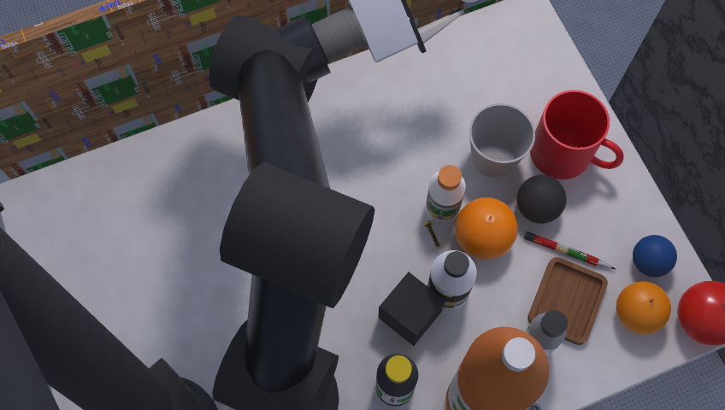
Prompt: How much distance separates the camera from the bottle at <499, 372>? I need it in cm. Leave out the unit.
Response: 87

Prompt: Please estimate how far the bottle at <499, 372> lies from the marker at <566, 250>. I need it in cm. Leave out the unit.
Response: 37

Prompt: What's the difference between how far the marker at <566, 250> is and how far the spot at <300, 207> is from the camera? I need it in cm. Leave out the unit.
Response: 44

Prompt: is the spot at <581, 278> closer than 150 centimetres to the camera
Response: yes

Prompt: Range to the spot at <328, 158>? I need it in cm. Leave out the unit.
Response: 126

